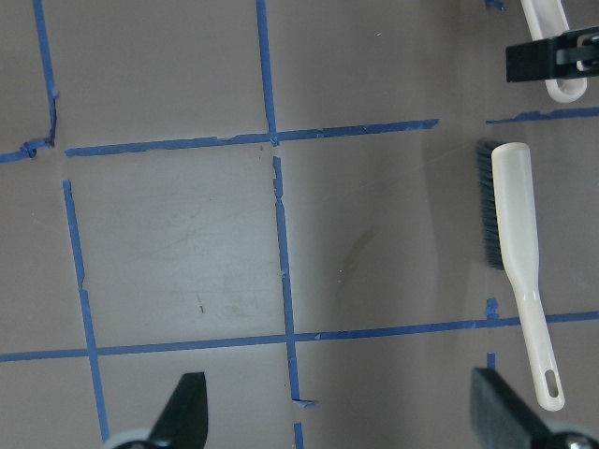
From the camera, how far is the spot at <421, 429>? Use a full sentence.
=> The spot at <421, 429> lies at roughly 0.558m from the camera.
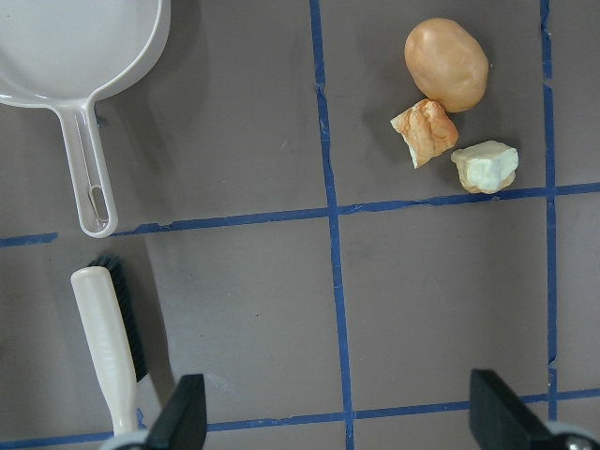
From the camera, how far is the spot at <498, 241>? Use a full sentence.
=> The spot at <498, 241> lies at roughly 0.484m from the camera.
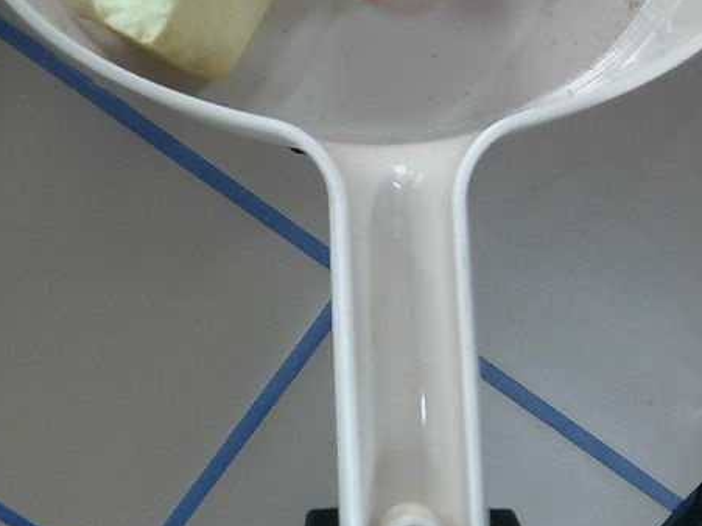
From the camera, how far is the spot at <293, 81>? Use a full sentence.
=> The spot at <293, 81> lies at roughly 0.230m from the camera.
